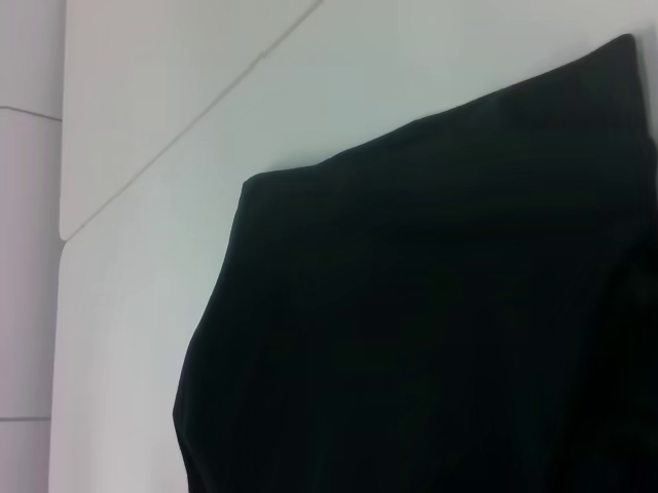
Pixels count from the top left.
Can you estimate how far point x=157, y=298 is from point x=411, y=168? (Unit: centimetres) 30.6 cm.
Can you estimate how far point x=248, y=31 is from point x=343, y=31? (Unit: centimetres) 11.8 cm.
Can you estimate how far point x=144, y=82 is from point x=292, y=77? (Unit: centimetres) 26.5 cm.
Out of point x=144, y=82 and point x=248, y=31, which is closer in? Point x=248, y=31.
Would you say point x=157, y=298 is behind point x=343, y=31, depth-wise, from the camera's view? Yes or no? Yes.
Say whether point x=411, y=168 sits closer to the lens than point x=606, y=27 does. Yes or no? No.
